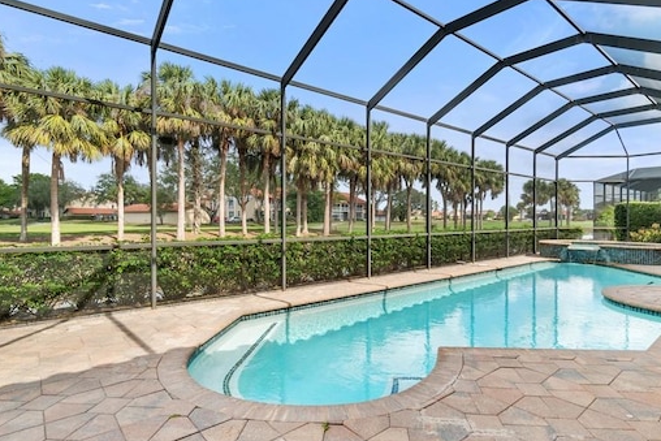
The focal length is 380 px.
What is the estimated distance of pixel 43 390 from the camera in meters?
3.06

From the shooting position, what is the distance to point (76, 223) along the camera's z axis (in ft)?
65.3

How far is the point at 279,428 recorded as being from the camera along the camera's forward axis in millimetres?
2441

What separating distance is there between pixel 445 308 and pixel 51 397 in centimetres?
601

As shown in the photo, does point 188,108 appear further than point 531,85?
Yes

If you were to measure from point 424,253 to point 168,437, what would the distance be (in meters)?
8.75

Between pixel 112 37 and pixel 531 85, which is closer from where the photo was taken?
pixel 112 37

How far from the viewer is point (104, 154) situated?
1312cm

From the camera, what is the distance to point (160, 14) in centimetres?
536

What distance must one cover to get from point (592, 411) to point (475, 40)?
6.75 metres

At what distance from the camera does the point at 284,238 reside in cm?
732

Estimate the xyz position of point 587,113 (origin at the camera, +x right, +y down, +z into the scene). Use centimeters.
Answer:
(791, -326, 1139)

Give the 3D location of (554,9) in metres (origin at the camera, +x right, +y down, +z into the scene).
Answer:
(3.78, -3.53, 6.35)

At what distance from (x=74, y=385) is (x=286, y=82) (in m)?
5.74

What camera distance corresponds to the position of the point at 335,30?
6.40m

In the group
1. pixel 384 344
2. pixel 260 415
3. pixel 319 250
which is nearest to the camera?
pixel 260 415

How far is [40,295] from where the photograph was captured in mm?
5108

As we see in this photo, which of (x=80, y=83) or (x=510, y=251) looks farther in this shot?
(x=510, y=251)

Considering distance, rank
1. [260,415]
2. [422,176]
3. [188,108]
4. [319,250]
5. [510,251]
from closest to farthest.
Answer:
[260,415] < [319,250] < [510,251] < [188,108] < [422,176]

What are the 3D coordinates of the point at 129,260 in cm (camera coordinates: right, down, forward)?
(-297, 61, 573)

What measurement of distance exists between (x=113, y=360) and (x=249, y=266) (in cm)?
342

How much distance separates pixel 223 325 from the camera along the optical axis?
4971 mm

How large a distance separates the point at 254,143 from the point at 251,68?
12770 mm
